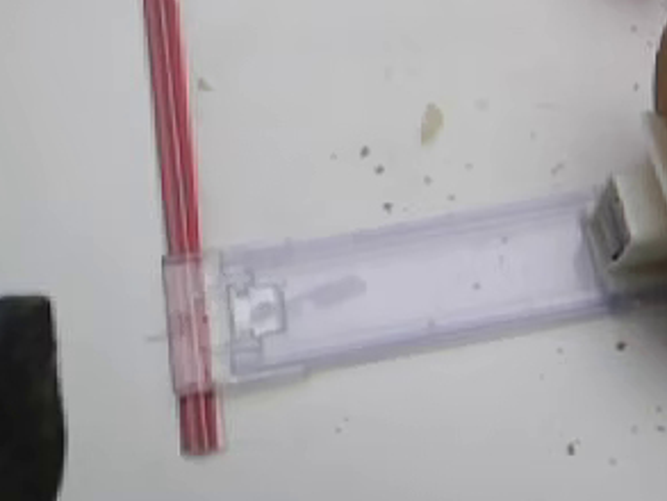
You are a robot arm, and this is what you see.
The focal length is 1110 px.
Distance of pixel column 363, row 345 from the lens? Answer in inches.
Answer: Approximately 12.5 in
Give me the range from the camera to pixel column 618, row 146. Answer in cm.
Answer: Approximately 32.7 cm
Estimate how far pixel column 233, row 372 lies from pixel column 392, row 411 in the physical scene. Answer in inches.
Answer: Approximately 1.8 in
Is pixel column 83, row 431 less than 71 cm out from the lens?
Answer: Yes
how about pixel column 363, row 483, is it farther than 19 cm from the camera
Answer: Yes
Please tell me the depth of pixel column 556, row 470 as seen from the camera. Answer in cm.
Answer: Approximately 30.4 cm
